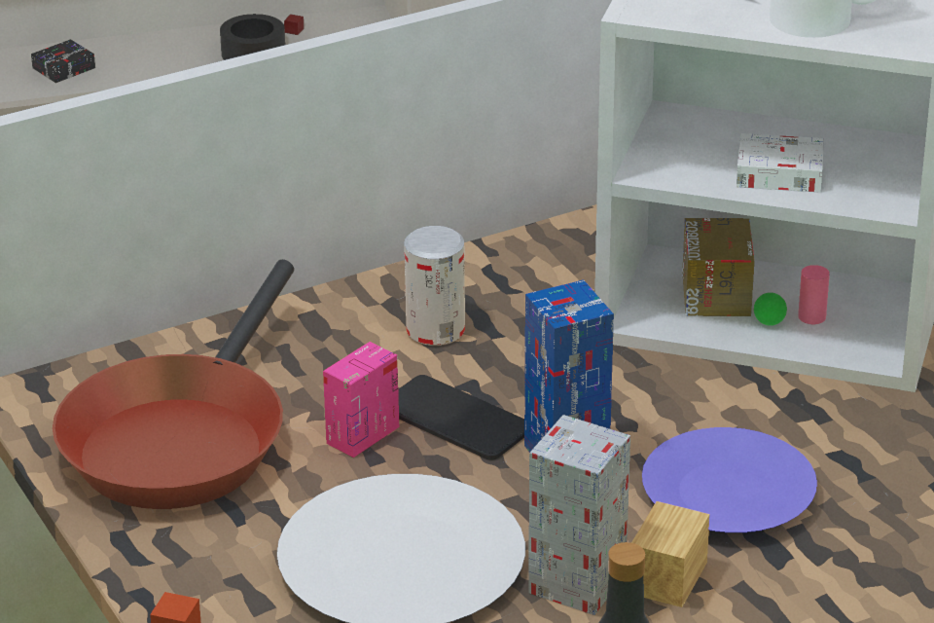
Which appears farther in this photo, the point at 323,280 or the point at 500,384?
the point at 323,280

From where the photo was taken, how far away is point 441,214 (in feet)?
10.380

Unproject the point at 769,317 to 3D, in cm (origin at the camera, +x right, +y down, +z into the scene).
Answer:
(33.5, 0.7, 294.0)

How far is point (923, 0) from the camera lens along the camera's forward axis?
277.9 centimetres

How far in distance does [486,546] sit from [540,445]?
178 millimetres

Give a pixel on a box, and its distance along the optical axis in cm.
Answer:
[361,399], 275.8 cm

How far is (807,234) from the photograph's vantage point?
3.036 meters

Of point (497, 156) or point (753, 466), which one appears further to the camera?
point (497, 156)

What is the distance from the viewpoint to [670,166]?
287.5 centimetres

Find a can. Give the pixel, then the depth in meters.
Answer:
(435,285), 2.911 meters

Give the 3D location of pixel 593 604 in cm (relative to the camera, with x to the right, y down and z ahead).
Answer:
(12.2, 28.2, 256.1)

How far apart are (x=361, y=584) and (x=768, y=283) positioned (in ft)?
2.257

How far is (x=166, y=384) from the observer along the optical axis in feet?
9.412

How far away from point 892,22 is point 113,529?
0.952 m

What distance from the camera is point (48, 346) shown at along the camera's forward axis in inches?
117.44

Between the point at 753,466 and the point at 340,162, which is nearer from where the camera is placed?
the point at 753,466

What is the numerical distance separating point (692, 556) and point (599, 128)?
19.68 inches

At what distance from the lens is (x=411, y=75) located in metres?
3.041

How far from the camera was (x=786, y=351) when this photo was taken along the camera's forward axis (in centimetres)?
291.7
